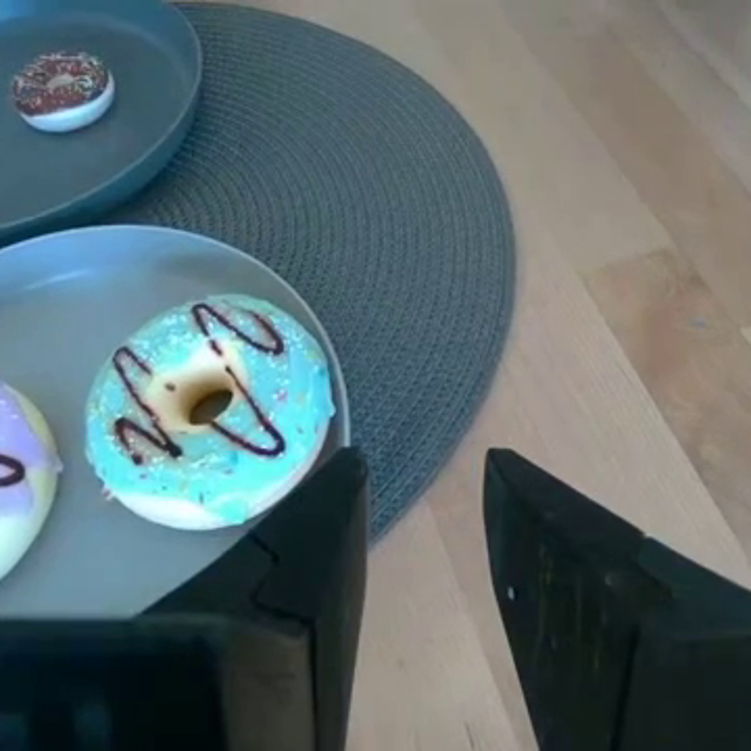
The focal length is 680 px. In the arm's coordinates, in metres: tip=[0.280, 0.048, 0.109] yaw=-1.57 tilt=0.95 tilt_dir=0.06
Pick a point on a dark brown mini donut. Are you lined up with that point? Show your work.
Dark brown mini donut: pixel (63, 80)
Spot straight below the gripper: (439, 652)
Gap right in the image ≈ -0.173 m
Gap up in the image ≈ 0.264 m
Image right, in the arm's axes = (cos(yaw), sin(yaw)) = (cos(-1.57), sin(-1.57)) = (0.001, -1.000)
Image up, in the arm's axes = (-sin(yaw), cos(yaw)) = (1.000, 0.001)
Move = gap right × image right + gap up × image up = -0.173 × (0.001, -1.000) + 0.264 × (1.000, 0.001) = (0.264, 0.173) m
Target = tip + move = (0.280, 0.048) + (0.264, 0.173) = (0.544, 0.221) m
Length of the move = √(0.264² + 0.173²) = 0.316 m
Lined up (within 0.02 m)? 0.316 ≥ 0.02, so no
